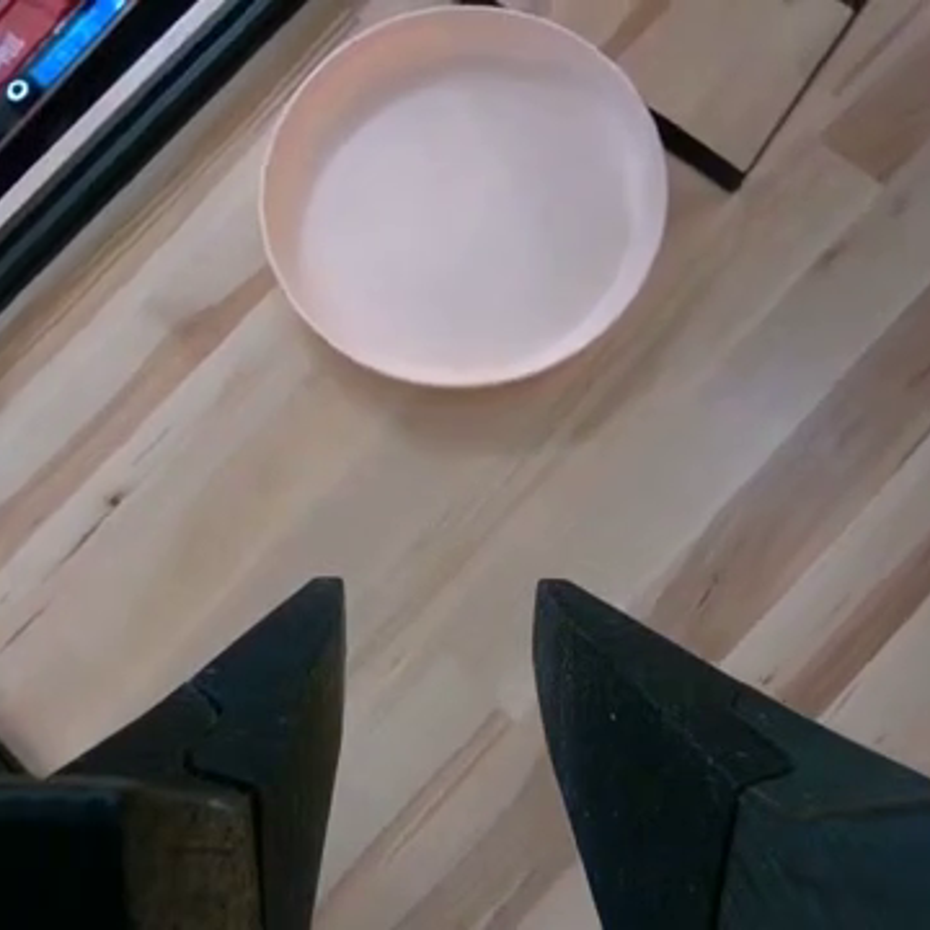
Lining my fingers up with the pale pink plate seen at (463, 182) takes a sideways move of 32 mm to the right.
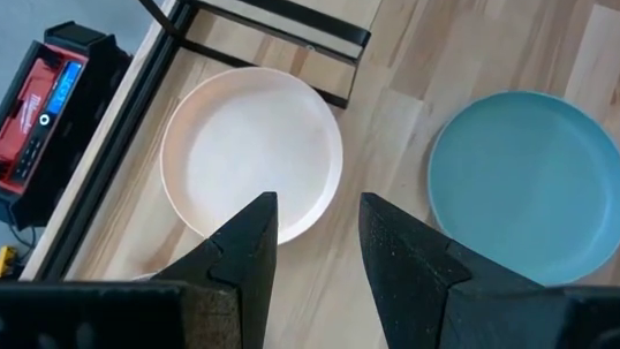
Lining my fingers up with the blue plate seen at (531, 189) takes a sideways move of 232 mm to the right.
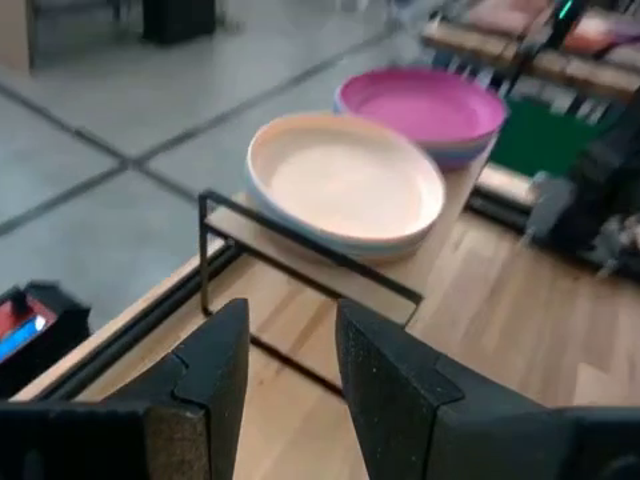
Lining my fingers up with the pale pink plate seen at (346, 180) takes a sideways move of 73 mm to the right.
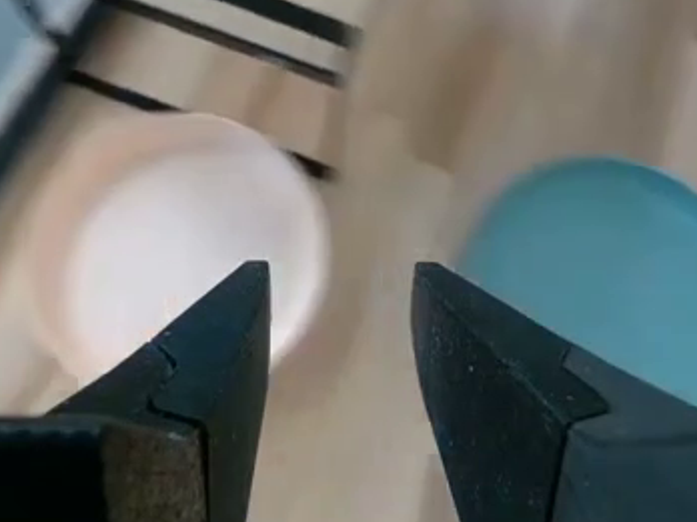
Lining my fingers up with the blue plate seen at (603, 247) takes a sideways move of 191 mm to the right.
